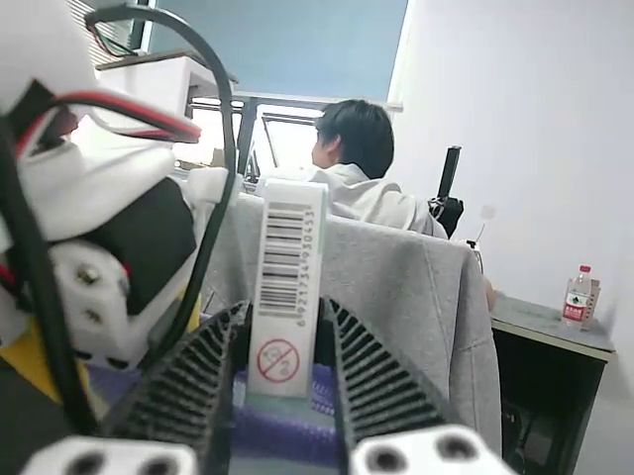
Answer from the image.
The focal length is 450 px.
What's the depth of the spot at pixel (x=518, y=238) in this frame? Report lengths in feet. Just the number.

5.3

Tell which is farther away: the spot at pixel (x=503, y=59) or the spot at pixel (x=252, y=55).

spot at pixel (x=252, y=55)

Checking: how far is the spot at pixel (x=231, y=42) from my camera right now? Report lengths in feet. Just the number.

7.9

Which is further into the scene, the spot at pixel (x=287, y=368) or the spot at pixel (x=546, y=135)?

spot at pixel (x=546, y=135)

